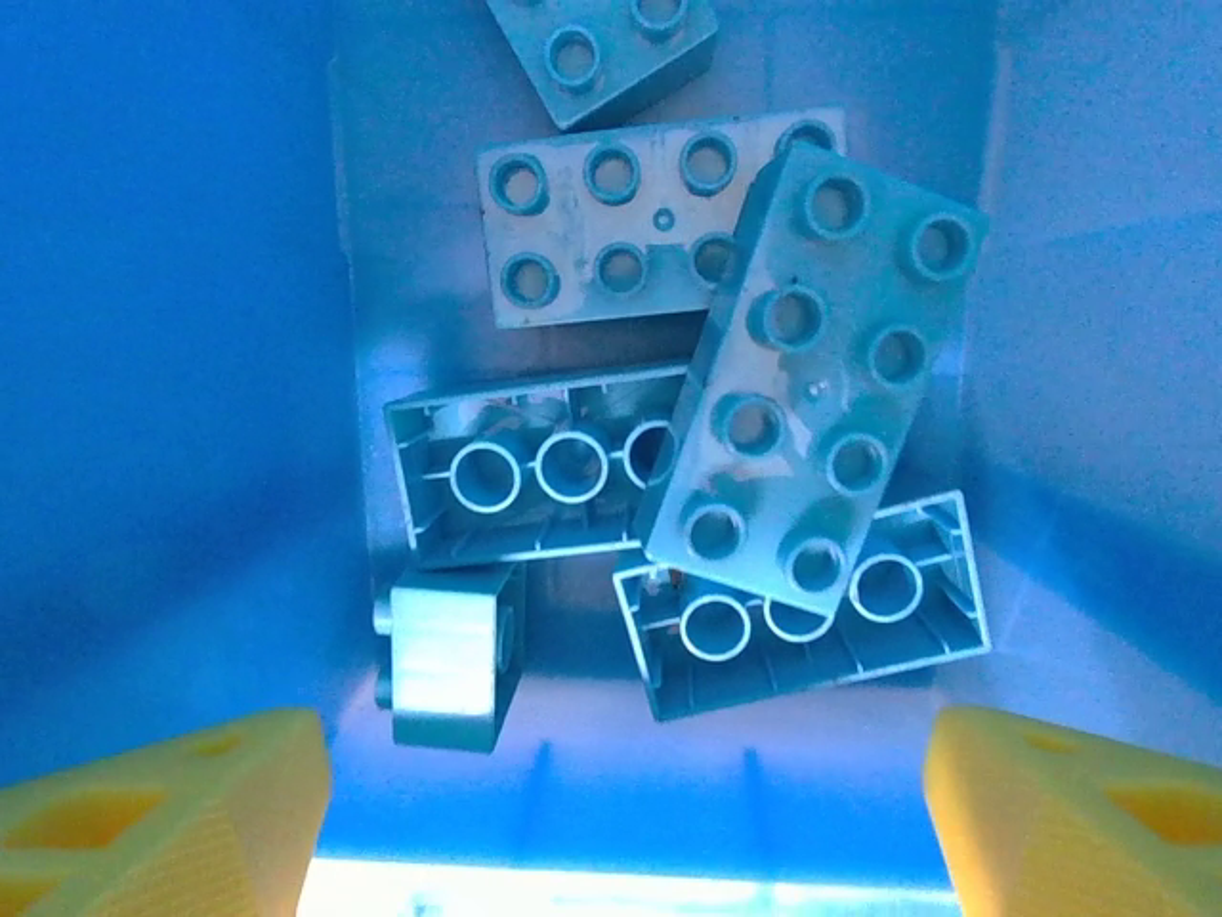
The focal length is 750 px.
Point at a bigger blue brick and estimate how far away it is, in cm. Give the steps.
Pixel: (825, 329)
Endpoints: (739, 588), (882, 174)
Size in pixels = √((882 - 739)² + (588 - 174)²) = 438 px
True size ≈ 6.2 cm
Depth = focal length · true size / size in pixels = 750 · 6.2 / 438 = 10.6 cm
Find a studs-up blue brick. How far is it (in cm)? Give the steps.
Pixel: (608, 224)
Endpoints: (658, 124), (677, 310)
Size in pixels = √((677 - 658)² + (310 - 124)²) = 187 px
True size ≈ 3.1 cm
Depth = focal length · true size / size in pixels = 750 · 3.1 / 187 = 12.4 cm
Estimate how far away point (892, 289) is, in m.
0.106
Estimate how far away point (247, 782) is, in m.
0.074
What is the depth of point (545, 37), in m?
0.128
